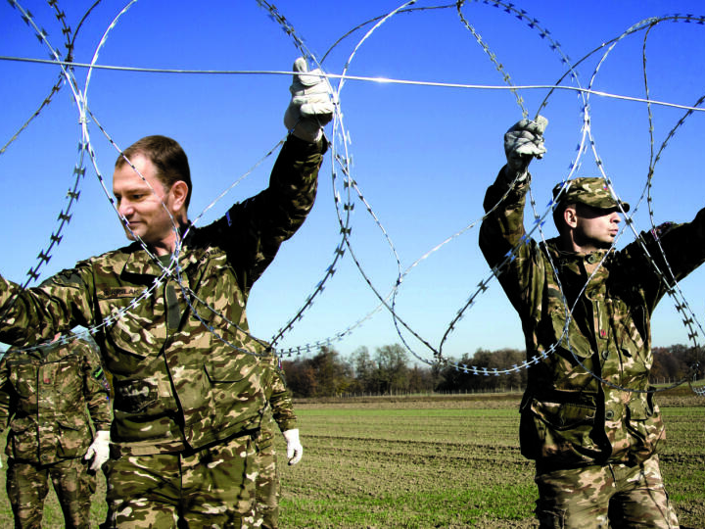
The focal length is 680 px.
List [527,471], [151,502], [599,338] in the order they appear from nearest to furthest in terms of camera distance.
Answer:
[151,502], [599,338], [527,471]

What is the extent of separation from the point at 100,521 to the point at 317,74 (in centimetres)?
897

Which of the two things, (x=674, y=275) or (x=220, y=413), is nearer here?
(x=220, y=413)

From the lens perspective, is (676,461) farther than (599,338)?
Yes

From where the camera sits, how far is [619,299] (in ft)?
13.6

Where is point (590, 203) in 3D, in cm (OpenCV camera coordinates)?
(146, -38, 413)

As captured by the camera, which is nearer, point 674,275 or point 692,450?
point 674,275

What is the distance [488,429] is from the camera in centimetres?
2345

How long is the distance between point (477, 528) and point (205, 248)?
6.28 m

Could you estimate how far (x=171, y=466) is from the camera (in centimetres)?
319

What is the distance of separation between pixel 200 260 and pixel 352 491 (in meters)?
9.43

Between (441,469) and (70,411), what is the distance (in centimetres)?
874

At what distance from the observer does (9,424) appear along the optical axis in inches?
291

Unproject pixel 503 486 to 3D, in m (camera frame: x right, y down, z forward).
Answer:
(2.57, 3.77, 11.49)

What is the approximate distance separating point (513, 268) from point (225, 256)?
5.37 ft

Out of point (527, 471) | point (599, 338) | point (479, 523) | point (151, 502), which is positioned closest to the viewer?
point (151, 502)

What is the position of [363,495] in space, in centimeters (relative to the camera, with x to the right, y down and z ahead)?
(19, 390, 1153)

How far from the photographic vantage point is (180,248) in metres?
3.58

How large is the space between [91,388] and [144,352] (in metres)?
5.01

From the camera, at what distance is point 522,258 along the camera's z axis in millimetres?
3917

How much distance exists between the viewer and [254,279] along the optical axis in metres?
3.72

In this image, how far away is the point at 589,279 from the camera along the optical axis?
399cm

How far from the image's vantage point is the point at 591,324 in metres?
3.91
